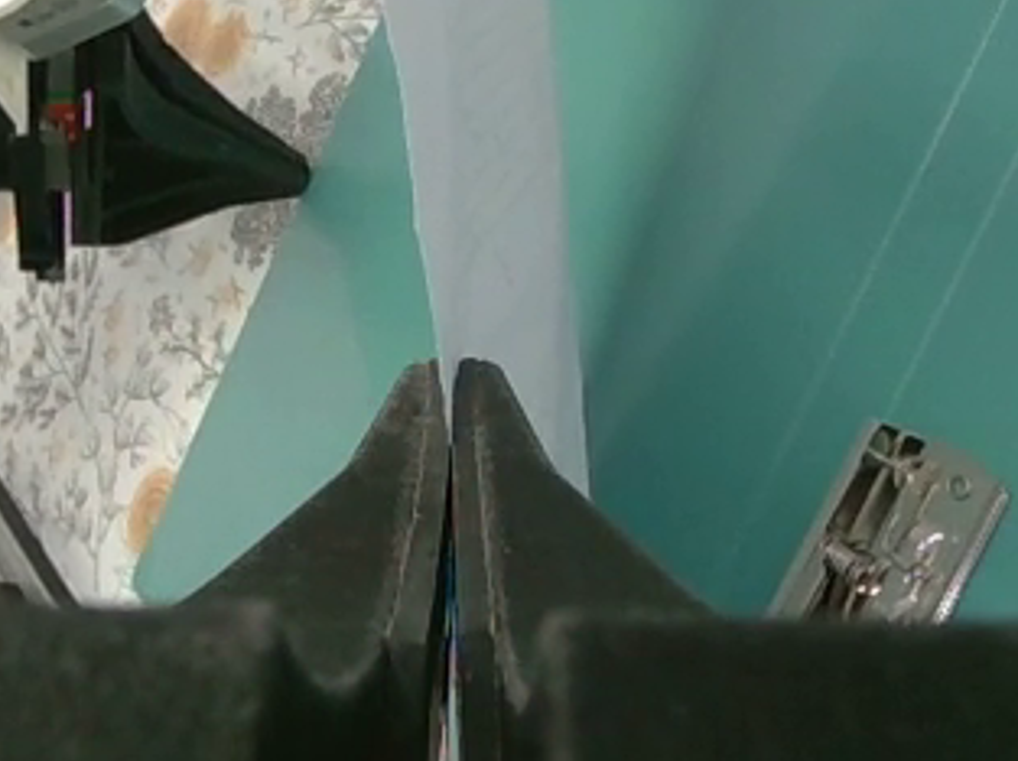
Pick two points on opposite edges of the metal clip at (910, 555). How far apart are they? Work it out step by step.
True span ≈ 3.5 cm
Opposite edges: (823, 510), (965, 584)
Span in pixels = √((965 - 823)² + (584 - 510)²) = 160 px
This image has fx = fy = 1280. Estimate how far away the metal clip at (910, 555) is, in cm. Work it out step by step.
Depth = focal length · true span / span in pixels = 1280 · 3.5 / 160 = 28.0 cm
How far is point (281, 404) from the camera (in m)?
0.459
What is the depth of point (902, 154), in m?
0.305
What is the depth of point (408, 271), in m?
0.427
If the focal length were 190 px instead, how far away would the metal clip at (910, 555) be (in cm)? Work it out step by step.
Depth = focal length · true span / span in pixels = 190 · 3.5 / 160 = 4.2 cm
